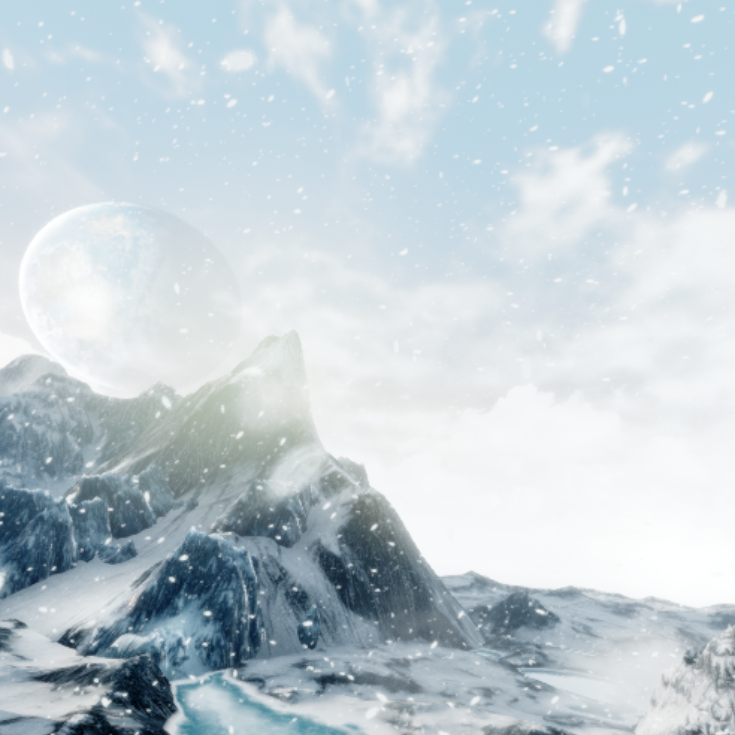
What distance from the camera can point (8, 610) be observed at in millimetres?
24632

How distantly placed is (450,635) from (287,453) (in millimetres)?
23257

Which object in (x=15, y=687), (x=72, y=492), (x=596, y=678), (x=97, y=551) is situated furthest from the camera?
(x=72, y=492)

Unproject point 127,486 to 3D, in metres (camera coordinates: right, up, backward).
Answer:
(-20.15, -10.25, -39.57)

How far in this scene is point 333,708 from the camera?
16988 mm

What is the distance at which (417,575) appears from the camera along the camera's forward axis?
3474cm

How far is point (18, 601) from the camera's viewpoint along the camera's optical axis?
25.5m

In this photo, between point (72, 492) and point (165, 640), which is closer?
point (165, 640)

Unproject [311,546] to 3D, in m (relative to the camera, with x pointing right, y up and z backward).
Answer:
(-4.02, -12.97, -33.10)

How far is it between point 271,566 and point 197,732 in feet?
51.1

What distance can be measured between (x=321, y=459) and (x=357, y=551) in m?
13.4

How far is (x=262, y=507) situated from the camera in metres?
34.2

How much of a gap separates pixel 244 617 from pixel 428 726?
39.8ft

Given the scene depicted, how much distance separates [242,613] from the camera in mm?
23954

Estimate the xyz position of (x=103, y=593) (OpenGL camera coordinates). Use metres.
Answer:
(-15.07, -13.08, -26.30)

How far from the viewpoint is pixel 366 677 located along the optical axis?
1988 centimetres

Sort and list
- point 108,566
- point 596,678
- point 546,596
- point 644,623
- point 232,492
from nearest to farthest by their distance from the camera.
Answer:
point 596,678, point 108,566, point 232,492, point 644,623, point 546,596

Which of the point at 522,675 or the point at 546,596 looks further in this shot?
the point at 546,596

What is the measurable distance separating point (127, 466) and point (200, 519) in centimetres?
1173

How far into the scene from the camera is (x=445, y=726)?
15288 mm

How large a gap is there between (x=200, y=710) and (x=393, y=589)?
59.5 feet

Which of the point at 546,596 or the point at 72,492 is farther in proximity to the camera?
the point at 546,596

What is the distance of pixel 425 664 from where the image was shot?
2430cm
